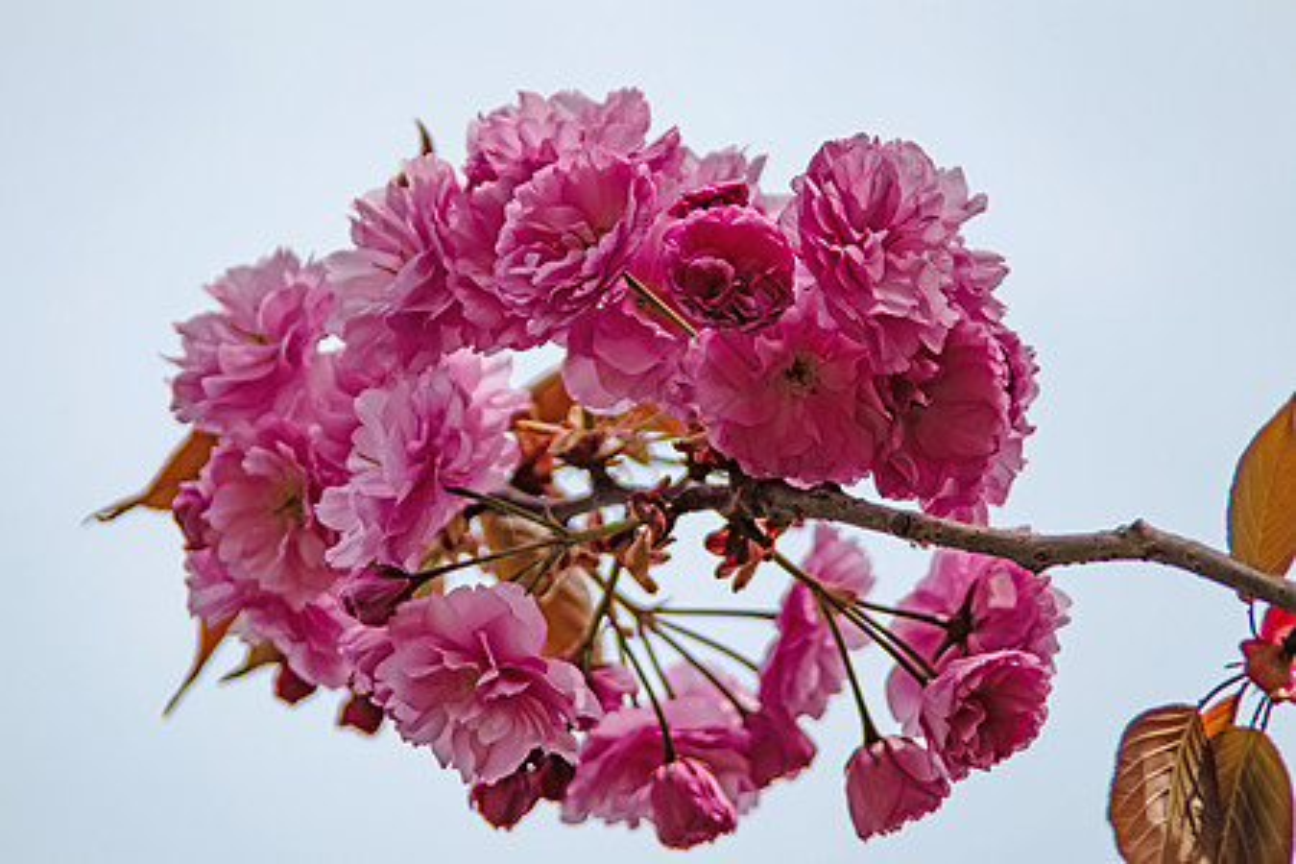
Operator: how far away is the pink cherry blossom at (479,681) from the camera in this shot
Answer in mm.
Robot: About 473 millimetres from the camera.
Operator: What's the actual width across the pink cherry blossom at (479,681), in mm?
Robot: Approximately 45 millimetres.
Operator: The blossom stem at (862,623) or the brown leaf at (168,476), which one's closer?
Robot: the blossom stem
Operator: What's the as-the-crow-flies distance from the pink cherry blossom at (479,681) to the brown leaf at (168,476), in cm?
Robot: About 16.3 centimetres, straight-line.
